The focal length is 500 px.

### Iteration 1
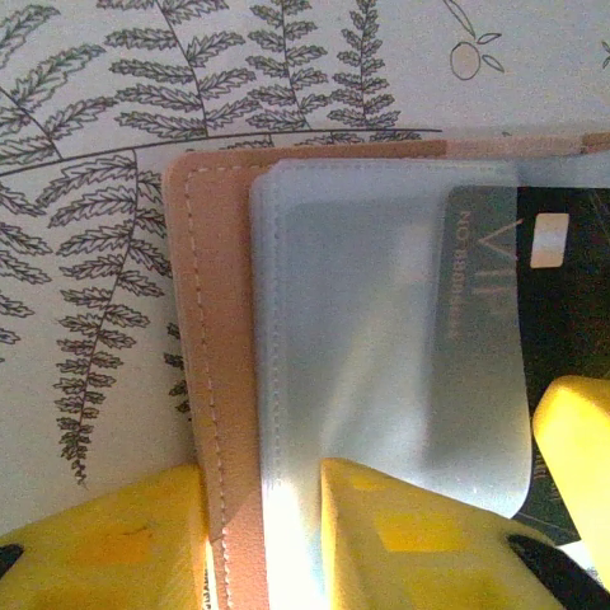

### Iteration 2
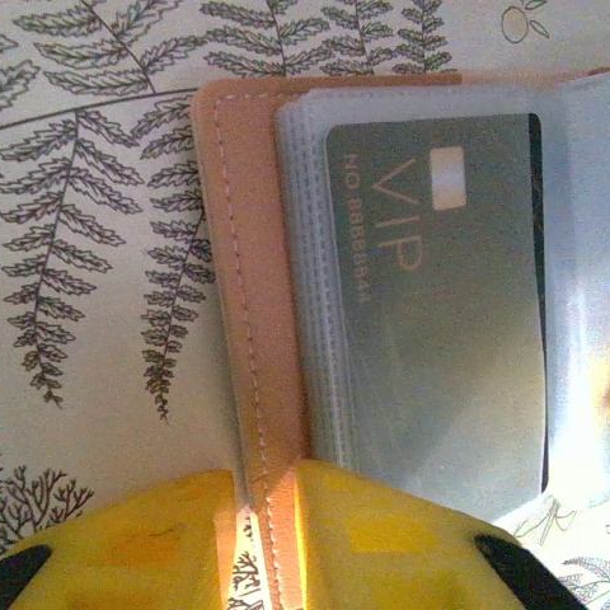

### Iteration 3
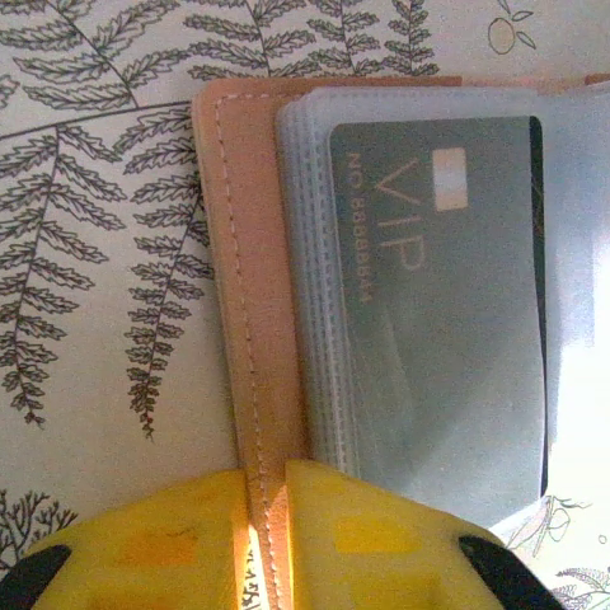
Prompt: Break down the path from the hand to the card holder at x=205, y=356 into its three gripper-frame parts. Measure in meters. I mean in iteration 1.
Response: Head 0.010 m left, 0.026 m up and 0.004 m forward.

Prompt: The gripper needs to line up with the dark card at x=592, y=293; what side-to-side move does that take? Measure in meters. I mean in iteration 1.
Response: Approximately 0.072 m right.

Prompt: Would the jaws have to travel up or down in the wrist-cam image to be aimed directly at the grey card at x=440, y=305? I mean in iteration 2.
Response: Go up to aim at the grey card at x=440, y=305.

